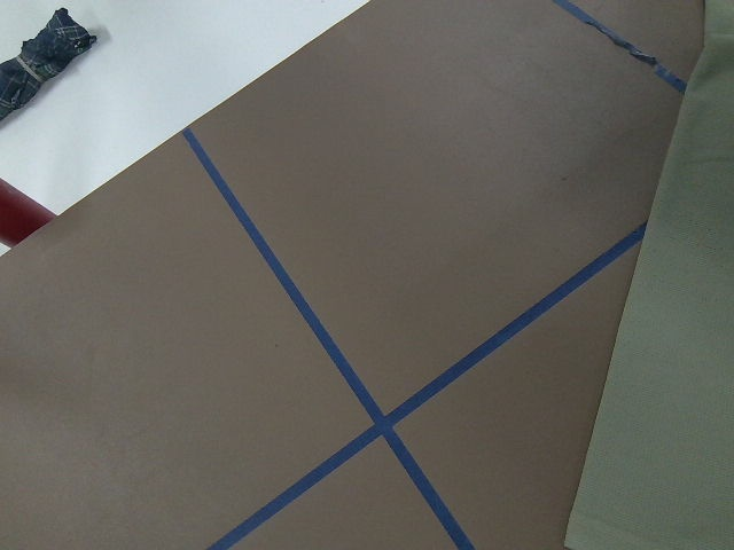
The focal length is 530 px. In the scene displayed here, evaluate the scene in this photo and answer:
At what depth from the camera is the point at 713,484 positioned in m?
0.37

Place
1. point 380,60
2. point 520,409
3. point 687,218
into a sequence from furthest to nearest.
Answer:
1. point 380,60
2. point 687,218
3. point 520,409

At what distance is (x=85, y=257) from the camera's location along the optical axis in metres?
0.57

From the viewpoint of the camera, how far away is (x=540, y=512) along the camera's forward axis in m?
0.39

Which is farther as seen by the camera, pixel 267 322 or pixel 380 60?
pixel 380 60

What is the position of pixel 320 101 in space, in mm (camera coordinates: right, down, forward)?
(-51, -192, 580)

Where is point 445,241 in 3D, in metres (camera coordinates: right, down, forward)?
(0.071, -0.034, 0.486)

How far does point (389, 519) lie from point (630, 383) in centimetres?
21.2

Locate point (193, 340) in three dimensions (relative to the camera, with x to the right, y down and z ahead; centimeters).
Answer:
(-16.4, 5.9, 50.2)

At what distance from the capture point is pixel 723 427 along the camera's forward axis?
382 millimetres

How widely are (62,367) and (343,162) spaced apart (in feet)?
1.13

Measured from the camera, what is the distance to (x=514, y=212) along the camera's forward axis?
18.98 inches

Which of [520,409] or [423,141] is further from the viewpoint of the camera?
[423,141]

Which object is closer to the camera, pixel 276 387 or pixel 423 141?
pixel 276 387

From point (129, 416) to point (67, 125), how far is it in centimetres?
52.4

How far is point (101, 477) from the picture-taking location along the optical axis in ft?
1.54

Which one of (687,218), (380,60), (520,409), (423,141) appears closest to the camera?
(520,409)

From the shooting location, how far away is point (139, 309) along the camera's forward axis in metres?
0.53

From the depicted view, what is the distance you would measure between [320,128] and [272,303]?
19.7 cm

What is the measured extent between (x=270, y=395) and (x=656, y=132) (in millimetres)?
419

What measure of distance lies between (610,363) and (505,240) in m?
0.13

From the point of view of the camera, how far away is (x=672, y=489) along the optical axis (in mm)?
375

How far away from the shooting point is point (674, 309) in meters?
0.42
